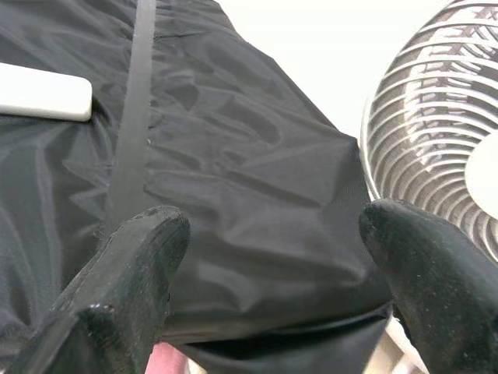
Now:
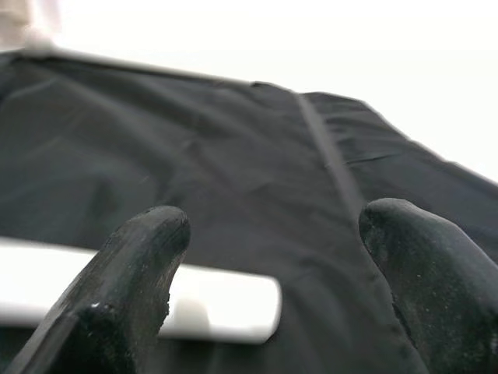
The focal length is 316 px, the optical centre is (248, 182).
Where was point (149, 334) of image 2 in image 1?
on the gripper
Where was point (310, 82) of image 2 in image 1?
out of view
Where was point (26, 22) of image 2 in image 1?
out of view
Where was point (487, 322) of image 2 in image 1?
on the gripper
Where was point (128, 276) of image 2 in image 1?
on the gripper
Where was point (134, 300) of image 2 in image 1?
on the gripper
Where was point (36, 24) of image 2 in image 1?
out of view
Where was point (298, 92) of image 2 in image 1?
out of view
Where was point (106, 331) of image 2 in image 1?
on the gripper
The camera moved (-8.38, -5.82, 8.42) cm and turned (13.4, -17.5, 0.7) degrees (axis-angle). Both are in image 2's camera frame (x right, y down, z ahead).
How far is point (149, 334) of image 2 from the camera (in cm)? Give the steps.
In image 1: it moves with the camera, so can't triangulate
Depth by eye ≈ 7.3 cm
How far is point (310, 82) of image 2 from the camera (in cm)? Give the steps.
In image 1: out of view, so can't triangulate
Depth by eye ≈ 51.7 cm
